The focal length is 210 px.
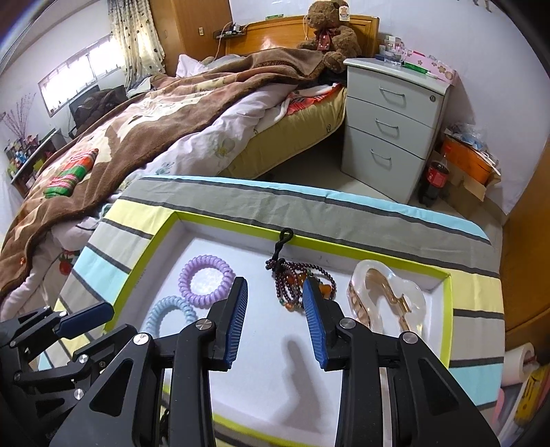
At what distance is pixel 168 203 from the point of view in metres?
0.268

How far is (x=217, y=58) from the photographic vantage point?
1.423 metres

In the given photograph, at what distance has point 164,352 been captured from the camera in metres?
0.065

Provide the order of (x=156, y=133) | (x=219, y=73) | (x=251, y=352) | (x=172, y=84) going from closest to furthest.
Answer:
1. (x=251, y=352)
2. (x=156, y=133)
3. (x=219, y=73)
4. (x=172, y=84)

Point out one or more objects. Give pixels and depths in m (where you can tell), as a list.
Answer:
- white tray (445, 306): 0.124 m
- dark beaded bracelet (281, 277)
- clear hair clip (386, 293)

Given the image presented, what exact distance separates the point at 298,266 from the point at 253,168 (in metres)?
0.552

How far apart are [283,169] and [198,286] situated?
3.059 feet

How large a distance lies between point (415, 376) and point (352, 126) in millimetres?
951

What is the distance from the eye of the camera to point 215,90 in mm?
801

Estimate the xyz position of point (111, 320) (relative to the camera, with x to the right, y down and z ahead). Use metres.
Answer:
(-0.152, 0.084, 0.141)

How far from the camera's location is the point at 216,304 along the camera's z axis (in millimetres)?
96

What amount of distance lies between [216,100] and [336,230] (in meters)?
0.737

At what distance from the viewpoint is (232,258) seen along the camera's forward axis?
8.00 inches

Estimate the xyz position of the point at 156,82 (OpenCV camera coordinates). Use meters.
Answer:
(-1.040, -1.322, 1.316)

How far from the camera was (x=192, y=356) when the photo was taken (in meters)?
0.059

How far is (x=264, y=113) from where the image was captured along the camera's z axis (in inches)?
24.98

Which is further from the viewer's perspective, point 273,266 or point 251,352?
point 273,266

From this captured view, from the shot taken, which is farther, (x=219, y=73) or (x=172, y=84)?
(x=172, y=84)
